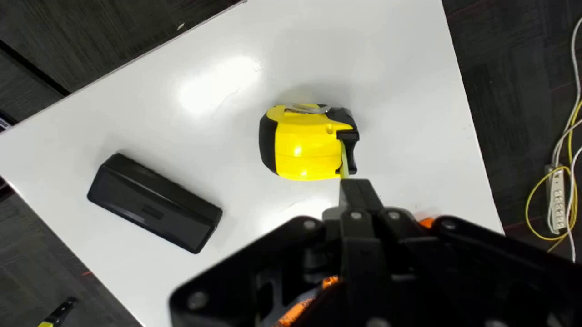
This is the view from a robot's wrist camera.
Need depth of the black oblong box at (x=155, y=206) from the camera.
32.3cm
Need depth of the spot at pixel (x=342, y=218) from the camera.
12.6cm
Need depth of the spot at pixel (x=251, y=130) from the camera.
31.5cm
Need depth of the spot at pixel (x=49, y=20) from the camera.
126.0cm
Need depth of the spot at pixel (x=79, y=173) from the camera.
34.1cm
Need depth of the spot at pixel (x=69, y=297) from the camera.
189.6cm
